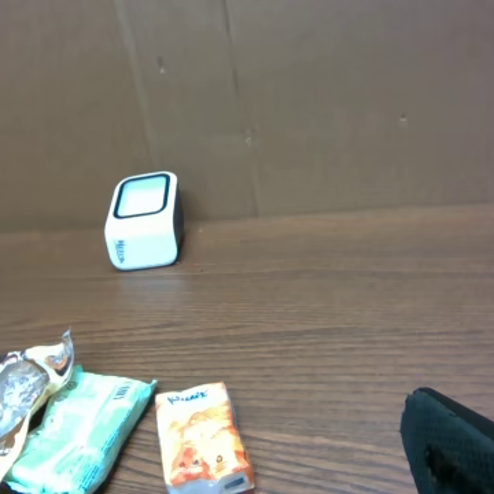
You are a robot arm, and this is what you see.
False or true: from the camera, it is false that the green wipes pack at (76, 441) is right of the orange packet at (206, 461)?
1. false
2. true
2. true
Which direction, right or left, would a camera pan that heads toward the green wipes pack at (76, 441)?
1. right
2. left
2. left
